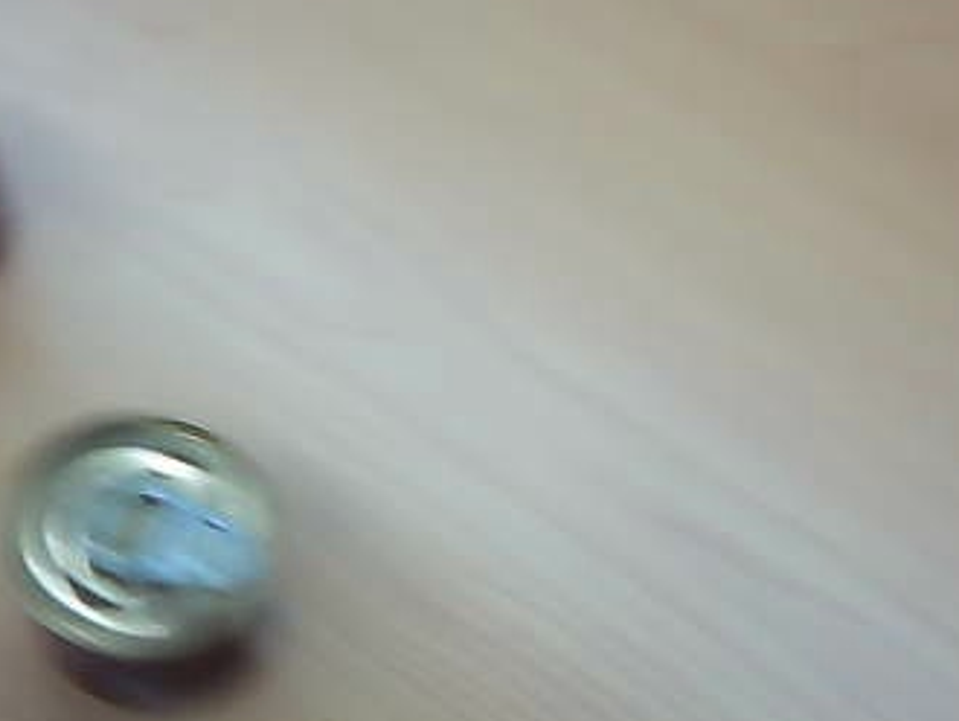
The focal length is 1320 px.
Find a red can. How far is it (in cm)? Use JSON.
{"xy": [146, 553], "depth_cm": 26.4}
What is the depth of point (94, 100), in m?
0.384
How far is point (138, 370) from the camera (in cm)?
33.5
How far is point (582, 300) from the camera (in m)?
0.363
